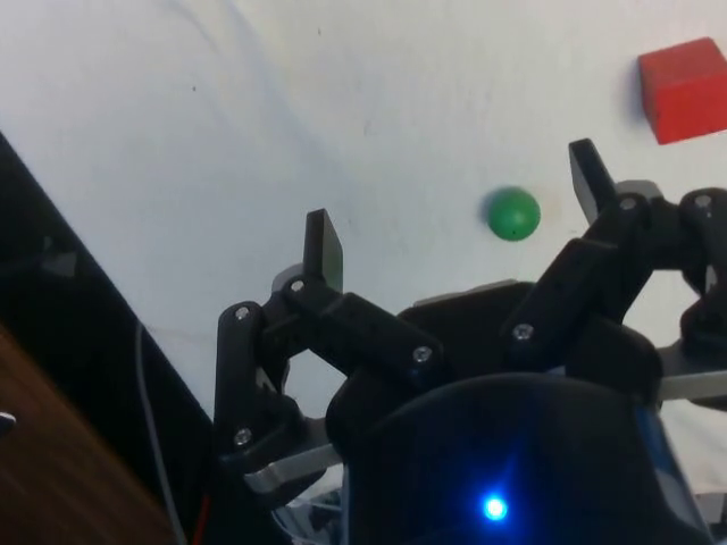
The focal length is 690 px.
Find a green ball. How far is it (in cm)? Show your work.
Pixel: (514, 214)
Edge pixels: (492, 231), (529, 194)
Size in the image = √((529 − 492)² + (231 − 194)²) = 52 px
Physical size ≈ 4.3 cm
Depth = focal length × physical size / size in the image = 690 × 4.3 / 52 = 57.1 cm
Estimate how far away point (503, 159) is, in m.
0.570
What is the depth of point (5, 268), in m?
1.766
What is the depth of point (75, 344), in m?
1.786
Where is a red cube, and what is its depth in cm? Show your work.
Pixel: (685, 87)
Edge pixels: (675, 46), (697, 136)
Size in the image = √((697 − 675)² + (136 − 46)²) = 93 px
Physical size ≈ 6.6 cm
Depth = focal length × physical size / size in the image = 690 × 6.6 / 93 = 49.0 cm
